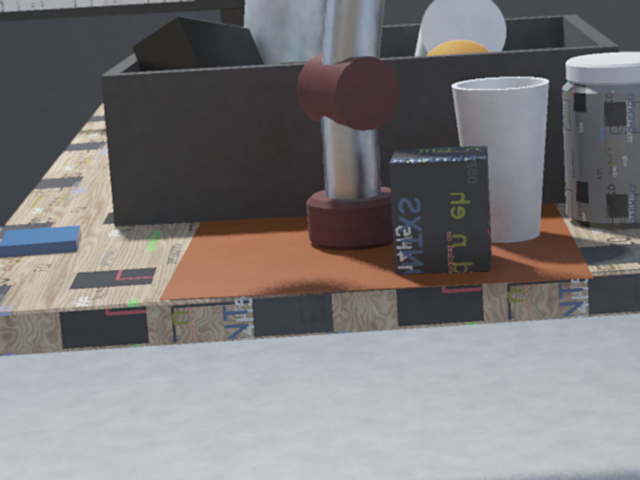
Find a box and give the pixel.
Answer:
(441,210)

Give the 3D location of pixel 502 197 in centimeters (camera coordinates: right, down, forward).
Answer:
(12.8, -3.0, 115.3)

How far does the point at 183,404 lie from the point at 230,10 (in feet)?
5.995

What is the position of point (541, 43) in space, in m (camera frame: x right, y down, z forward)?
(0.208, -0.185, 1.548)

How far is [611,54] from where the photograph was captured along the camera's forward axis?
1.217 m

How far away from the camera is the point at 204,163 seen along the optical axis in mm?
1293

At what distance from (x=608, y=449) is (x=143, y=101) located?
6.598 feet

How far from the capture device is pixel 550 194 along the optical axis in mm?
1287

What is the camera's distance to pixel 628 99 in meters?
1.156

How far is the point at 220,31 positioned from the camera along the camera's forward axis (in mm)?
1414

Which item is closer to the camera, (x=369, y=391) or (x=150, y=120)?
(x=150, y=120)

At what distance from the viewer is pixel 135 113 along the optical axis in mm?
1287

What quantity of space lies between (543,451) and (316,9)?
71.39 inches

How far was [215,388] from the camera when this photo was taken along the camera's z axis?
364.4cm

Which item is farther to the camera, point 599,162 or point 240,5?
point 240,5

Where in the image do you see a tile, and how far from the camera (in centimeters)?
[40,241], 122.6 centimeters

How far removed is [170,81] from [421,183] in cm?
29.0

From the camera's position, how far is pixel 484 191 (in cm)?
106.8

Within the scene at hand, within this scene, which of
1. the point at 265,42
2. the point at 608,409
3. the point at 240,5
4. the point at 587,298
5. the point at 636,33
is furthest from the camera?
the point at 636,33
